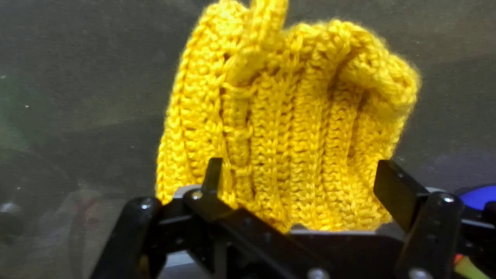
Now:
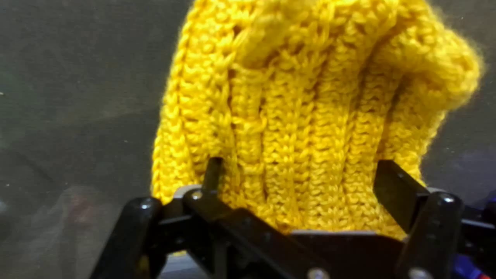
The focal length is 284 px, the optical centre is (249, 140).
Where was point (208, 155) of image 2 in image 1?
[204, 160]
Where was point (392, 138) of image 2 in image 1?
[359, 142]
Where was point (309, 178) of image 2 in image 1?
[289, 176]
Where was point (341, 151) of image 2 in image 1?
[316, 153]
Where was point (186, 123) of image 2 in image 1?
[185, 132]
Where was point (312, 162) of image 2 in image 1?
[291, 162]
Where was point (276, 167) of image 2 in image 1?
[262, 167]
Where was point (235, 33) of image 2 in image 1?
[225, 59]
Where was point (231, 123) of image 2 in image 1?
[222, 131]
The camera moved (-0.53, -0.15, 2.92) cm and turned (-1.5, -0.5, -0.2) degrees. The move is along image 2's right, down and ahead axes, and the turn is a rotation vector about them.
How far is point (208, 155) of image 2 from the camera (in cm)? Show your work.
Same point in image 1: (204, 160)
Lens distortion: small
Without the rotation = (204, 160) rotated by (1.5, 0.5, 0.2) degrees = (207, 152)
Parallax in y = 152 - 155 = -3 px, too small to triangulate
Depth ≈ 15.2 cm
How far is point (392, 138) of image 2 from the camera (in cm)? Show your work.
Same point in image 1: (359, 142)
Lens distortion: small
Without the rotation = (359, 142) rotated by (1.5, 0.5, 0.2) degrees = (362, 135)
Parallax in x = 362 - 392 = -30 px
Pixels from centre = 362 - 249 = 113 px
Depth = (focal length · move right - pixels from centre · move ahead) / parallax = (284 · (-0.53) - 113 · 2.92) / (-30) = (-150.52 - 329.96) / (-30) = -480.48 / (-30) = 16.0 cm
